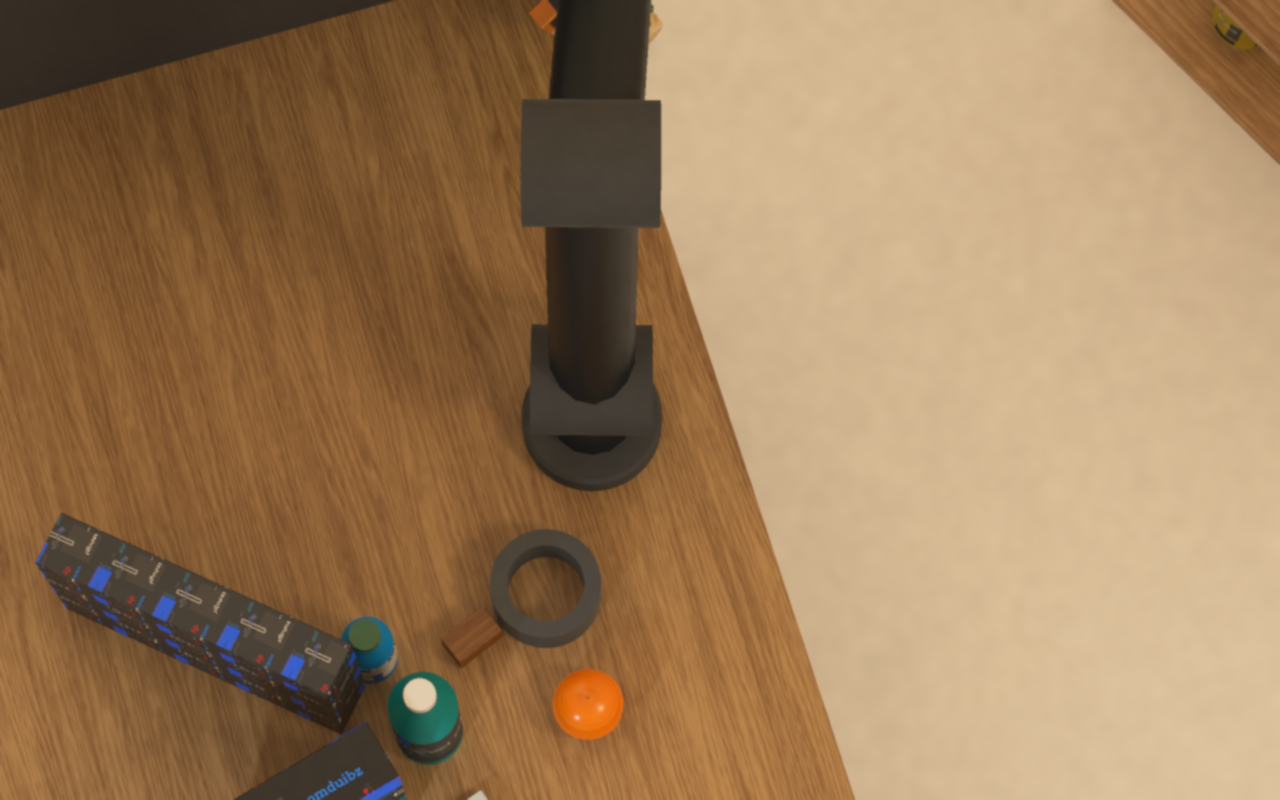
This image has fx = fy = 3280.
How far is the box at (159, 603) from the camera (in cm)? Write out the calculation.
Physical size ≈ 33.9 cm
Edge pixels: (42, 550), (360, 695)
Apparent size = √((360 − 42)² + (695 − 550)²) = 349 px
Distance from the camera = focal length × physical size / apparent size = 3280 × 33.9 / 349 = 318.6 cm
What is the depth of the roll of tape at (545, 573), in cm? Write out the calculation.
Physical size ≈ 11.6 cm
Edge pixels: (545, 529), (545, 647)
Apparent size = 647 − 529 = 118 px
Distance from the camera = focal length × physical size / apparent size = 3280 × 11.6 / 118 = 322.4 cm
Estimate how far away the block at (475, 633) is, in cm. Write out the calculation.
Physical size ≈ 5.5 cm
Edge pixels: (449, 654), (493, 620)
Apparent size = √((493 − 449)² + (654 − 620)²) = 56 px
Distance from the camera = focal length × physical size / apparent size = 3280 × 5.5 / 56 = 322.1 cm
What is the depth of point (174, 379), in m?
3.308
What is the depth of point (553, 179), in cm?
270.5
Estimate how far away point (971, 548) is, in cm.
412.6
